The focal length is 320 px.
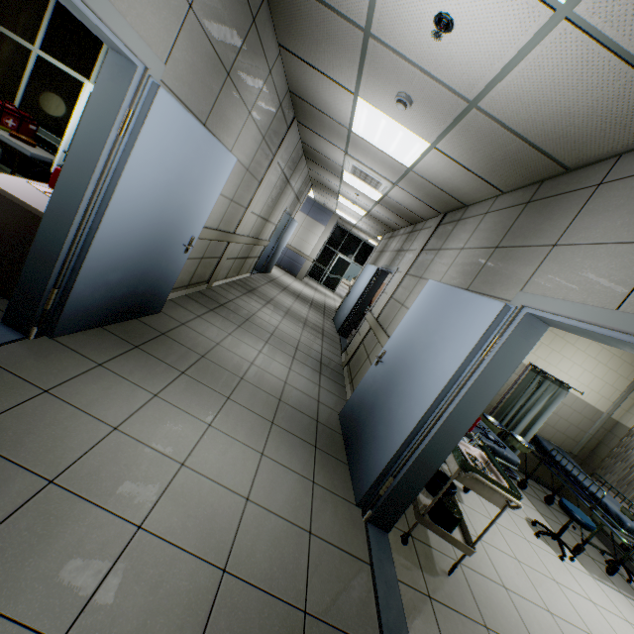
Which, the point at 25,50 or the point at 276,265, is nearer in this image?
the point at 25,50

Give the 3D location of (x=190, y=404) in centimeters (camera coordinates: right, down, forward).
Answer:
(-109, 75, 272)

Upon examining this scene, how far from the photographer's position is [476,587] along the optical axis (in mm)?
2639

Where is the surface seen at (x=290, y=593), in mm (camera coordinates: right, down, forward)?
(-146, 1543, 1767)

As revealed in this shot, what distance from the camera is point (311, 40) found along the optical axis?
297cm

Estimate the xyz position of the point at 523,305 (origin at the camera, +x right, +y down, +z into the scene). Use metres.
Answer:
(1.45, -0.08, 2.23)

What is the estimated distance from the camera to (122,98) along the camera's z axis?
2.01 metres

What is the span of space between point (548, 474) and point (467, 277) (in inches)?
220

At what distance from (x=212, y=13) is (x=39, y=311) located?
2.52 m

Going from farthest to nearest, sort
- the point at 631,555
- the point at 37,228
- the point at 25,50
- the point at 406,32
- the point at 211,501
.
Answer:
the point at 25,50
the point at 631,555
the point at 37,228
the point at 406,32
the point at 211,501

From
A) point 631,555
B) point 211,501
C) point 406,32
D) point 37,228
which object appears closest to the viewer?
point 211,501

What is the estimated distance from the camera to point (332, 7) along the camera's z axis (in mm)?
2449

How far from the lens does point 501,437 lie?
5.08 m

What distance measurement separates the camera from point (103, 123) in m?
2.05

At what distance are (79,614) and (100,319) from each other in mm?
2253

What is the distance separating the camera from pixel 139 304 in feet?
10.9

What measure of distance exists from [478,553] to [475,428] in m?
1.31

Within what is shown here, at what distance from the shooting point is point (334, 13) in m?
2.48

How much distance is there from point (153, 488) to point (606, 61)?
135 inches

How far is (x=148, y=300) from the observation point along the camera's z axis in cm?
345

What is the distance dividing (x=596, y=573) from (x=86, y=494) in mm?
5974

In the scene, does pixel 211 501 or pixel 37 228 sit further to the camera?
pixel 37 228

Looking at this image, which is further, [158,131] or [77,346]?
[77,346]
